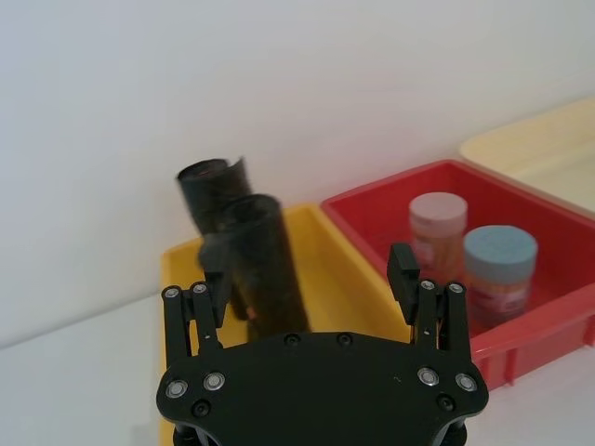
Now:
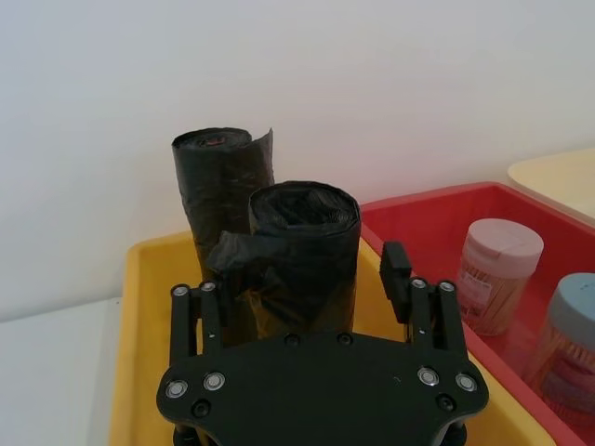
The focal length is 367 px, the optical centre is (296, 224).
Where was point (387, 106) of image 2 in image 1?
[343, 114]
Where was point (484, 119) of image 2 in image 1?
[433, 108]
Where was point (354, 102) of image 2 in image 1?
[314, 117]
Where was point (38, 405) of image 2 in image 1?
[116, 369]
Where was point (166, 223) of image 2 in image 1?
[188, 228]
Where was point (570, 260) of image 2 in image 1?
[504, 217]
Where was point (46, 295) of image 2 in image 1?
[107, 296]
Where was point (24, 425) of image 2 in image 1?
[110, 381]
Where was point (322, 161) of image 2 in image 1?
[297, 166]
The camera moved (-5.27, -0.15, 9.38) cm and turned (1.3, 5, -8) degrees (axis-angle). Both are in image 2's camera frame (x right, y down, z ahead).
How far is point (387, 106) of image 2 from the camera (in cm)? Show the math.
In image 1: (343, 114)
Lens distortion: small
With the camera's turn undone = (343, 114) rotated by (-1.3, -5, 8) degrees = (325, 129)
Parallax in x = 325 − 387 = -62 px
Pixels from centre = 325 − 296 = 29 px
Depth = (focal length × move right − pixels from centre × move ahead) ÷ parallax = (367 × (-5.27) − 29 × 9.38) ÷ (-62) = (-1934.09 − 272.02) ÷ (-62) = -2206.11 ÷ (-62) = 35.6 cm
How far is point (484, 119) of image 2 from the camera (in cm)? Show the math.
In image 1: (433, 108)
Lens distortion: small
With the camera's turn undone = (433, 108) rotated by (-1.3, -5, 8) degrees = (410, 138)
Parallax in x = 410 − 484 = -74 px
Pixels from centre = 410 − 296 = 114 px
Depth = (focal length × move right − pixels from centre × move ahead) ÷ parallax = (367 × (-5.27) − 114 × 9.38) ÷ (-74) = (-1934.09 − 1069.32) ÷ (-74) = -3003.41 ÷ (-74) = 40.6 cm
